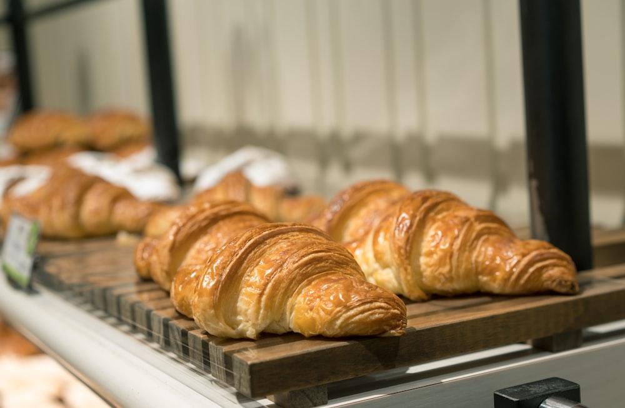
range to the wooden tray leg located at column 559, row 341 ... 76 cm
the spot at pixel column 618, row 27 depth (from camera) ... 97 cm
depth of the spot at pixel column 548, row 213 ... 84 cm
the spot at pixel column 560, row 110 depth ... 83 cm
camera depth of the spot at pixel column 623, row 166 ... 99 cm
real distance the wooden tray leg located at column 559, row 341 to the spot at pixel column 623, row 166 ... 28 cm
